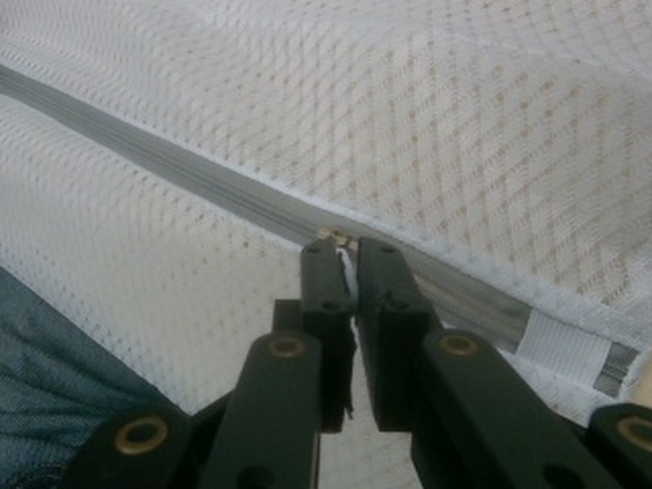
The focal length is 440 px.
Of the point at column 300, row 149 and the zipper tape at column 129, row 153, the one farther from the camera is the zipper tape at column 129, row 153.
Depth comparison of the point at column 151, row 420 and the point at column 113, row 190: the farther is the point at column 113, row 190.
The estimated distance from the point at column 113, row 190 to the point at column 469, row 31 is 6.7 inches.
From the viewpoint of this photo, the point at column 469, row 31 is 6.5 inches away.
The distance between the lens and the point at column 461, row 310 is 5.9 inches.
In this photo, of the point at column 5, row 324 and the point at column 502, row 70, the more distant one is the point at column 5, row 324.
